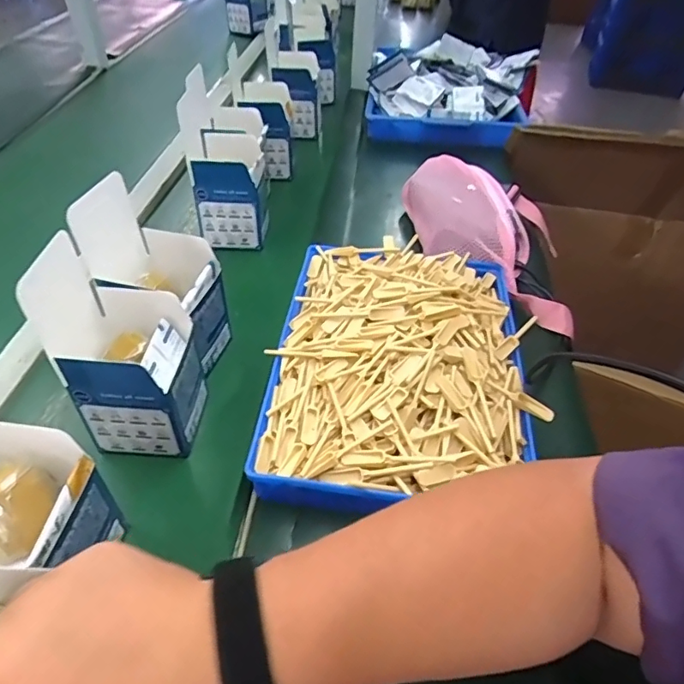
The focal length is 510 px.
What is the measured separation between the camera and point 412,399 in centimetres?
45.5

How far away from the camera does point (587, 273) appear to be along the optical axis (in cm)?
117.1

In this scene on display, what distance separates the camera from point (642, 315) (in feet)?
4.365

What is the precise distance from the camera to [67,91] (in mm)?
1047

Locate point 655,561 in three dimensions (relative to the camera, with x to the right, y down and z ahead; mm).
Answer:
(138, 97, 227)

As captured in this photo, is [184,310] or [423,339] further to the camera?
[423,339]

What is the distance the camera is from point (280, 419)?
44.6 cm

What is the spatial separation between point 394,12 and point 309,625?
1.882 meters

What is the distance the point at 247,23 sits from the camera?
1370 millimetres

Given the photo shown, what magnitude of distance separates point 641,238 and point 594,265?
111 millimetres

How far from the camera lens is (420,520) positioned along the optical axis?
0.270 metres

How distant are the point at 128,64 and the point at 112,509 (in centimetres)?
113.7

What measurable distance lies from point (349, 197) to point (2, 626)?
69.1 cm

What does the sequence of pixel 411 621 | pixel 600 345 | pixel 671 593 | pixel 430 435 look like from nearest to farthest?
pixel 671 593
pixel 411 621
pixel 430 435
pixel 600 345

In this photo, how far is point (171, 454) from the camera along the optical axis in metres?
0.457

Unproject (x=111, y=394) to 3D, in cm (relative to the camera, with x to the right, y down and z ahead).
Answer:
(-18.0, 4.1, 40.3)

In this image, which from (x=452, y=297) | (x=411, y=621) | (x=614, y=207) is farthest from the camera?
(x=614, y=207)

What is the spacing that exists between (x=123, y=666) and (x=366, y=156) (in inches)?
32.81

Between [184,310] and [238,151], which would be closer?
[184,310]

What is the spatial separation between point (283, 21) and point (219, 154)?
0.536 metres

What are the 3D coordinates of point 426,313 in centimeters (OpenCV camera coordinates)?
(8.2, -2.8, 50.1)

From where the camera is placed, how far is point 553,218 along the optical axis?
1.049 m
